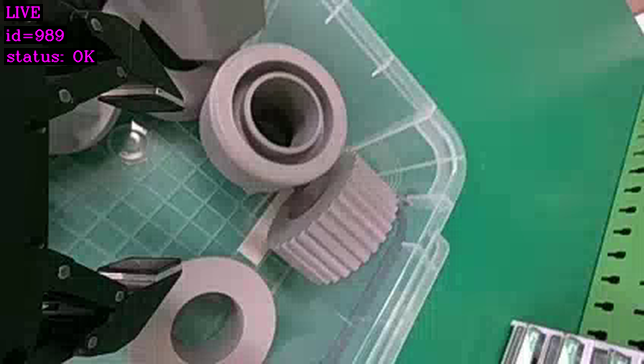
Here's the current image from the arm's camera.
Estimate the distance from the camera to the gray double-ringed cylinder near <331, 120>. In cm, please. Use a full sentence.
By my estimate, the gray double-ringed cylinder near <331, 120> is 23.8 cm from the camera.

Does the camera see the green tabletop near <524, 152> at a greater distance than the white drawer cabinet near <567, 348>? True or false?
True

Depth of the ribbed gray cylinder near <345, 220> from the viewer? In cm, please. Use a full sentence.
By my estimate, the ribbed gray cylinder near <345, 220> is 23.3 cm from the camera.

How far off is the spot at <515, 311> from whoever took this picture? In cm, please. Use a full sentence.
From where the picture was taken, the spot at <515, 311> is about 46.5 cm away.

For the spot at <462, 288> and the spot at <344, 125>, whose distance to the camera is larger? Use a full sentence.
Between the spot at <462, 288> and the spot at <344, 125>, the greater distance from the camera belongs to the spot at <462, 288>.

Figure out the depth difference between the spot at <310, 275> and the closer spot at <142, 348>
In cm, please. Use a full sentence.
From the camera, the spot at <310, 275> is more distant than the spot at <142, 348> by 5.1 cm.

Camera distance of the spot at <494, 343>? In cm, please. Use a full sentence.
The spot at <494, 343> has a depth from the camera of 43.9 cm.

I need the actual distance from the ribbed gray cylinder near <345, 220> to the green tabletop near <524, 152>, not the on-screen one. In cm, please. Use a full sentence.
Between the ribbed gray cylinder near <345, 220> and the green tabletop near <524, 152>, the distance is 43.3 cm.

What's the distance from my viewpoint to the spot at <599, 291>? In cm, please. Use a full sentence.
The distance between the lens and the spot at <599, 291> is 54.2 cm.

